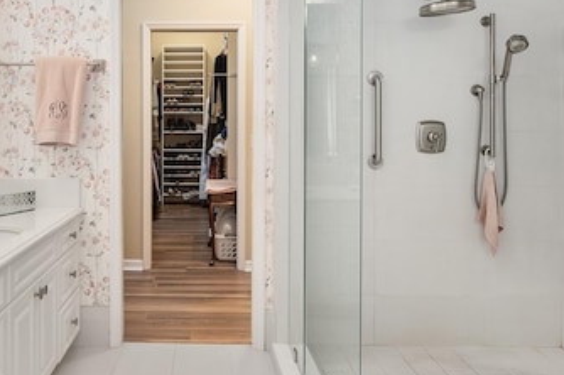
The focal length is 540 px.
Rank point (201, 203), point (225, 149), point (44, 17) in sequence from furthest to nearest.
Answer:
point (201, 203) → point (225, 149) → point (44, 17)

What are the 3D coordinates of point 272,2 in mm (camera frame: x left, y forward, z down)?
(51, 2832, -989)

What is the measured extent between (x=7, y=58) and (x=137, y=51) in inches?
64.2

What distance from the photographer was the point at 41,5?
2.76 m

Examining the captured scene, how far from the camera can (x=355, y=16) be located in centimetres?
220

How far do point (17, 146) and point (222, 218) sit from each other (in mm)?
2216

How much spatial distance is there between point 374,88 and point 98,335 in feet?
6.79

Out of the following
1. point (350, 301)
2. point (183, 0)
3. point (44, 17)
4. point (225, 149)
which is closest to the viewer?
point (350, 301)

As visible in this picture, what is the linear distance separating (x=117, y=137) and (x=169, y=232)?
9.39ft

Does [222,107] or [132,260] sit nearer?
[132,260]

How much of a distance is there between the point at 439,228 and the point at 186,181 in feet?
13.3

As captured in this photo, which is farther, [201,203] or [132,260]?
[201,203]

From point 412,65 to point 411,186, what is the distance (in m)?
0.67

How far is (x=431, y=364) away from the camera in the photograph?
3.04 meters

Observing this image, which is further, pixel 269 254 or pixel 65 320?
pixel 269 254

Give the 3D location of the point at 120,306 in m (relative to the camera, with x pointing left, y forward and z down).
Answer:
(0.93, 3.07, 0.68)

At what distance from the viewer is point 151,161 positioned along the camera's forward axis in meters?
4.52

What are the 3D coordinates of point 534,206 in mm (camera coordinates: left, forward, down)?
(-1331, 3253, 82)

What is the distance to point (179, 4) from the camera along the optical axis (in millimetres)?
4293

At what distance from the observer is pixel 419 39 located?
3.08 meters

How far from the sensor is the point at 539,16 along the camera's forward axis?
3.08 metres

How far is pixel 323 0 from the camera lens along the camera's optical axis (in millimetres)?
2281

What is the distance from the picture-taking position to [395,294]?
325 cm
